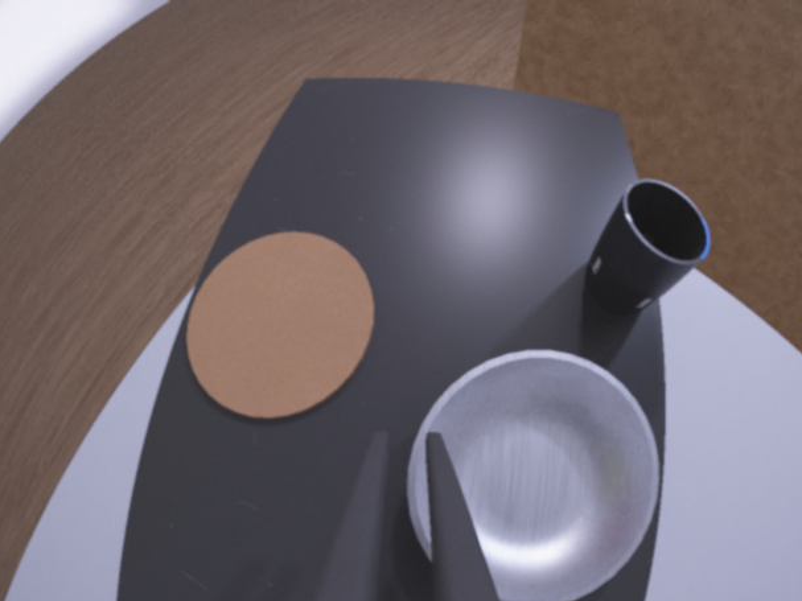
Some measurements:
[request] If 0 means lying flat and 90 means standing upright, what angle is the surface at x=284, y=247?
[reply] around 0 deg
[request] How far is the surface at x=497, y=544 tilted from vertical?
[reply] around 66 deg
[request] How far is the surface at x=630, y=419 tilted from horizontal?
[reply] around 65 deg
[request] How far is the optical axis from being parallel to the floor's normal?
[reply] around 26 deg
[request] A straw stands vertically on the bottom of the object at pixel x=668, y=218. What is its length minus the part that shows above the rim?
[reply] around 2 inches
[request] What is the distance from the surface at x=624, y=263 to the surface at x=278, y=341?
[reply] around 7 inches
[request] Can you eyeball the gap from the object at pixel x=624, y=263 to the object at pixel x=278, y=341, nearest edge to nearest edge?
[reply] around 4 inches
